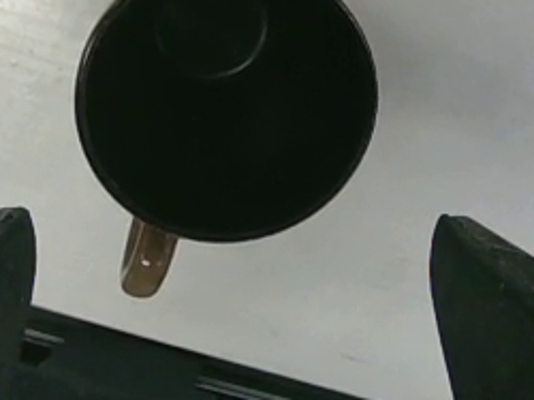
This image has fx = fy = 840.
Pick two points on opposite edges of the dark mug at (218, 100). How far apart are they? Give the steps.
Actual span ≈ 6.5 cm
Edges: (89, 164), (361, 30)
Span in the image = √((361 − 89)² + (164 − 30)²) = 303 px
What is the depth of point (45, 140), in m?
0.274
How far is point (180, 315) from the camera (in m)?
0.302
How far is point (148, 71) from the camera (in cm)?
24.9
